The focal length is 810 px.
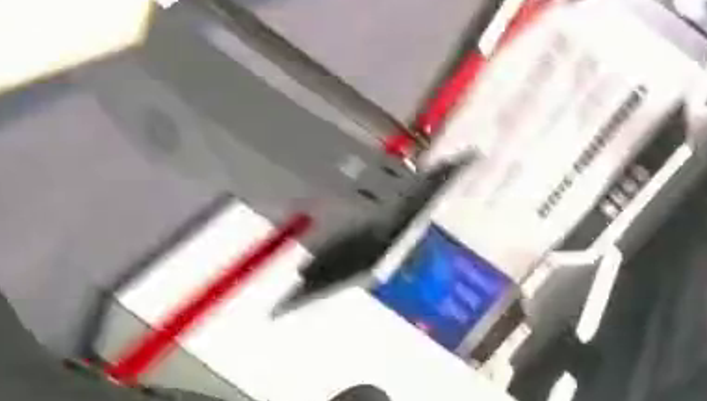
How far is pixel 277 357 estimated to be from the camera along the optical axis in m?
3.718

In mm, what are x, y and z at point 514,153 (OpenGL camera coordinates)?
(1804, 526, -8784)

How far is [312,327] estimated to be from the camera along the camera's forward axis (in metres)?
3.938

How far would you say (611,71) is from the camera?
785.0 cm

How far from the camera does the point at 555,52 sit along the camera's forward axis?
8.015 m

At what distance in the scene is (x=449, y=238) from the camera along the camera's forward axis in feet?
32.185

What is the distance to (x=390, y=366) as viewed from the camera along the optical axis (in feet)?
12.962

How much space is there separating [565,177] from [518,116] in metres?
0.857

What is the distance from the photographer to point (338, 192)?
1.545 meters

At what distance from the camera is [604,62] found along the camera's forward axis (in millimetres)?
7838

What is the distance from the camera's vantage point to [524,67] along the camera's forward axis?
824.5 centimetres

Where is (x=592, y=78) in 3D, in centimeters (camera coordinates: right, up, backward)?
(244.2, 124.4, -797.2)

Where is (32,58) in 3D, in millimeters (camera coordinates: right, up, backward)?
(-244, 109, -680)
